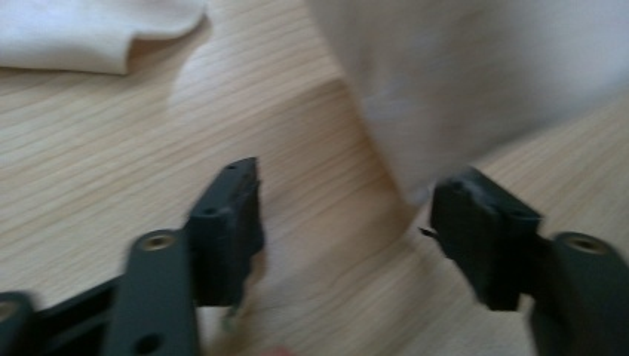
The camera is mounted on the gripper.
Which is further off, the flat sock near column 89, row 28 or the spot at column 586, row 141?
the spot at column 586, row 141

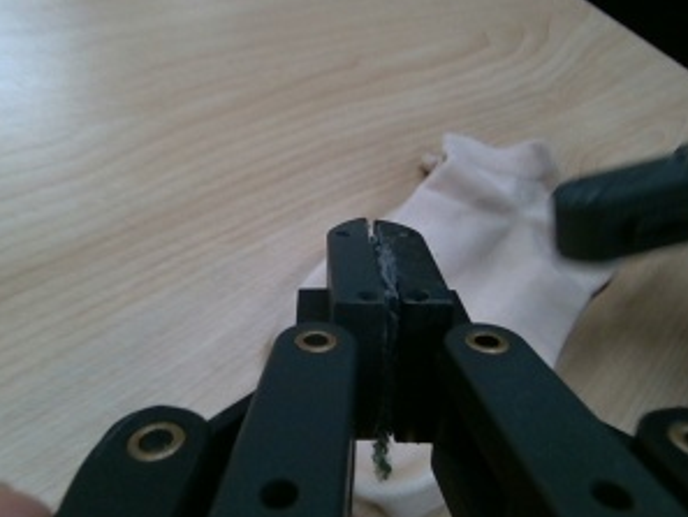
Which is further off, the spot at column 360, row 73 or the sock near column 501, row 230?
the spot at column 360, row 73

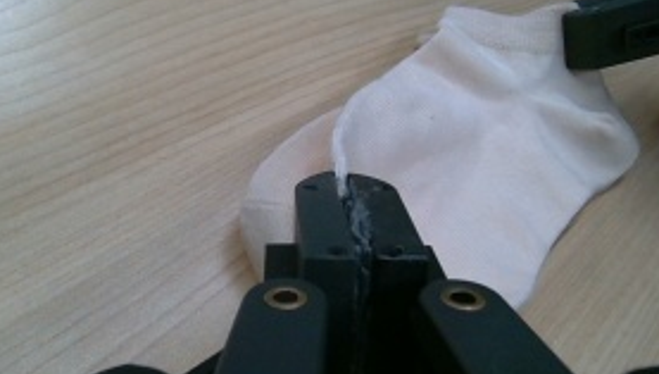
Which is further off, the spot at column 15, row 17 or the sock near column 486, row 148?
the sock near column 486, row 148

